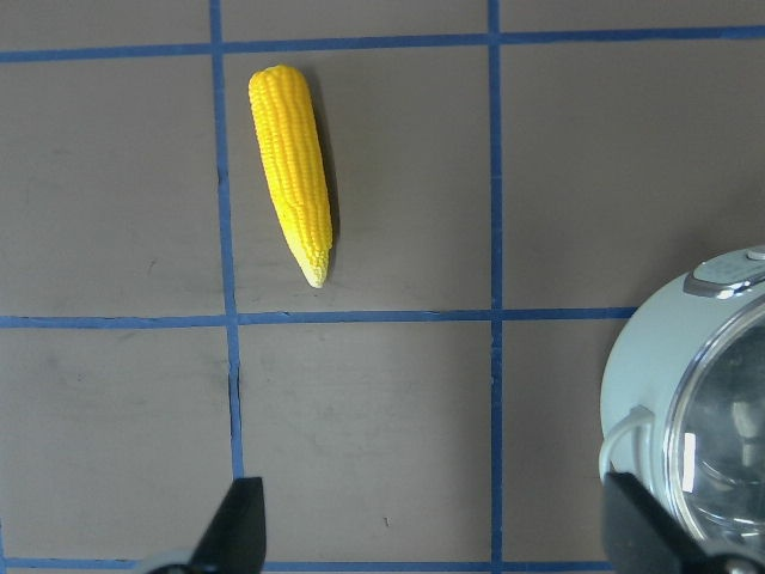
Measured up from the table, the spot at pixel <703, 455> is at 0.05 meters.
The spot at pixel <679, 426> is 0.13 meters above the table.
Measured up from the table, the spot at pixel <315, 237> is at 0.04 meters.
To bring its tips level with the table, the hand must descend 0.34 meters.
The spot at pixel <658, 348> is 0.09 meters above the table.
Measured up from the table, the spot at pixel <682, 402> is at 0.13 meters.
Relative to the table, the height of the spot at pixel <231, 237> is 0.00 meters.
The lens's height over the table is 0.49 meters.
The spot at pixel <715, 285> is 0.10 meters above the table.
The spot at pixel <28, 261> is 0.00 meters above the table.
